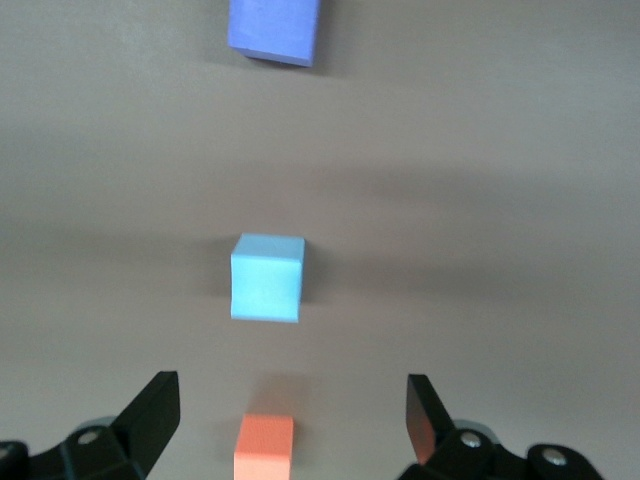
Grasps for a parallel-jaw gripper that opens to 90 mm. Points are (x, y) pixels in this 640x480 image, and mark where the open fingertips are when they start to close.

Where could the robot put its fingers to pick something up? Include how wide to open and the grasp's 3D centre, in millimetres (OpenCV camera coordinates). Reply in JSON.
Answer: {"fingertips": [[227, 273], [313, 278]], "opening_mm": 81, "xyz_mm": [-50, 33, 368]}

